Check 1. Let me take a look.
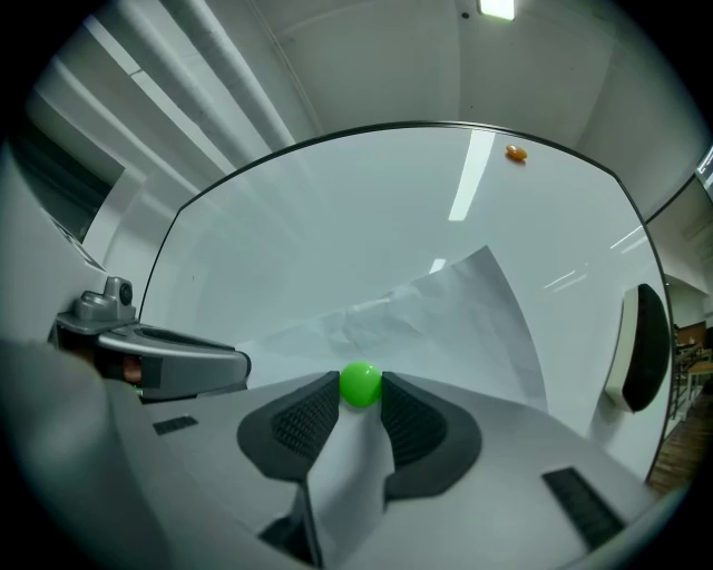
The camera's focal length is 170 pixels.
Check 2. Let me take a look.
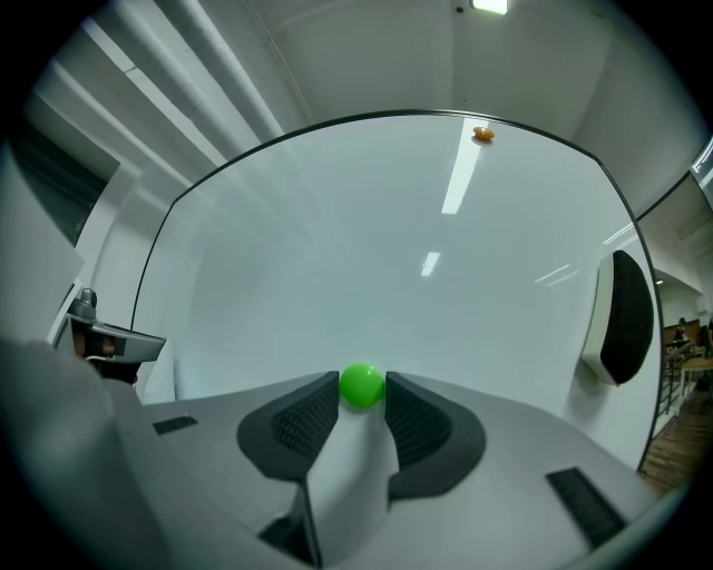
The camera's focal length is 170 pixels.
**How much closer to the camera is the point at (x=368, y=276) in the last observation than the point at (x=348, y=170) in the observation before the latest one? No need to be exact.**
6 centimeters.

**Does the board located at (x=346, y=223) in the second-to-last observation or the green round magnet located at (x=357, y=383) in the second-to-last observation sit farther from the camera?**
The board.

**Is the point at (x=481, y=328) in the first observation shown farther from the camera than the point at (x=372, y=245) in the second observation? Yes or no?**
No.

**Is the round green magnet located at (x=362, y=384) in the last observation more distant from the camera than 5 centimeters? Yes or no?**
Yes.

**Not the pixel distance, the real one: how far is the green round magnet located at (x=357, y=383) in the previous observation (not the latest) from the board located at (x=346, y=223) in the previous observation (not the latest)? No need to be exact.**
About 14 centimeters.

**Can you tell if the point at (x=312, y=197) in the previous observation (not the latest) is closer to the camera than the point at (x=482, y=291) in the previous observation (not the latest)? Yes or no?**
No.

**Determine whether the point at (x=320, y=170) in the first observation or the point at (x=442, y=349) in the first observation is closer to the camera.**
The point at (x=442, y=349) in the first observation.

